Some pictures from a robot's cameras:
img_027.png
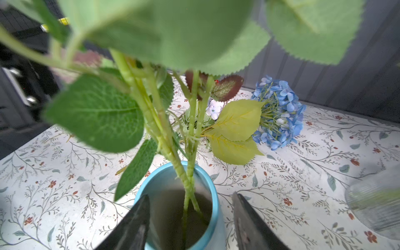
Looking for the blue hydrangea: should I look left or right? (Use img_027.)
right

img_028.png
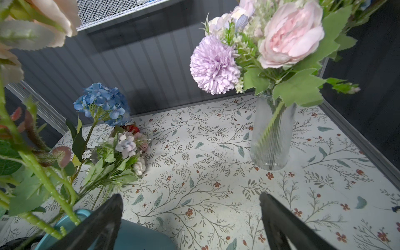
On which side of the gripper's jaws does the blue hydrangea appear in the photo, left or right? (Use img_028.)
left

